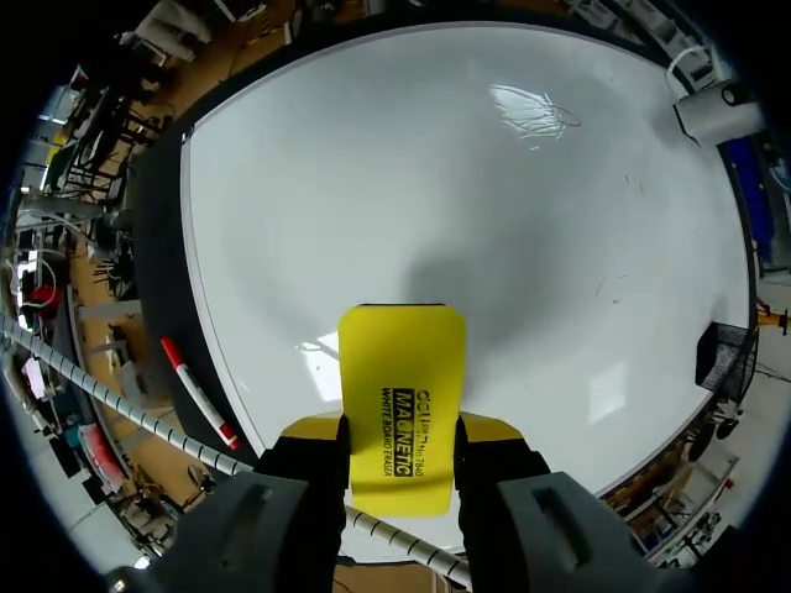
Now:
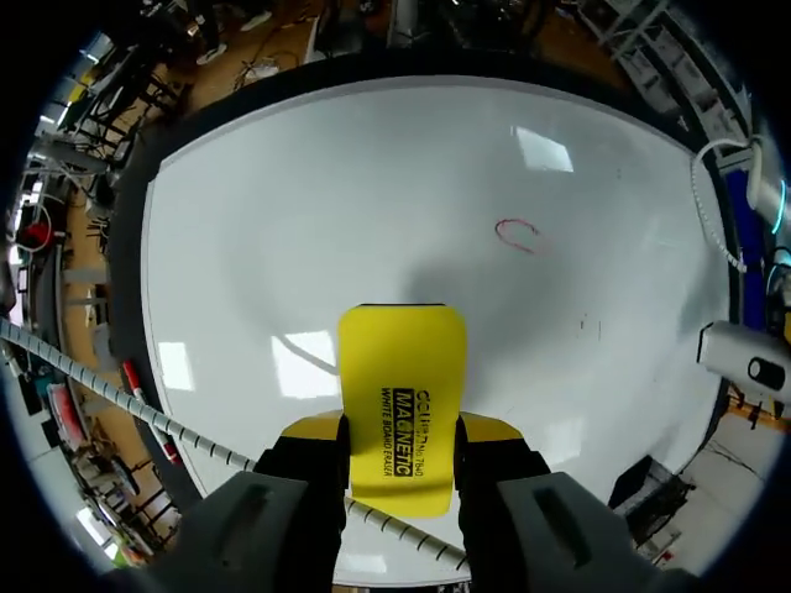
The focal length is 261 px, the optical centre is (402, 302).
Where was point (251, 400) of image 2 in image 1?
[348, 302]
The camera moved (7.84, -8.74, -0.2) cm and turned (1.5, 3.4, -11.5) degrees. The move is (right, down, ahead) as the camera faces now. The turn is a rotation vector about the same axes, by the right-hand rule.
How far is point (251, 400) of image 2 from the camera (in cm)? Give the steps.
In image 1: (348, 302)
Lens distortion: too large to triangulate
Estimated depth: about 18.3 cm
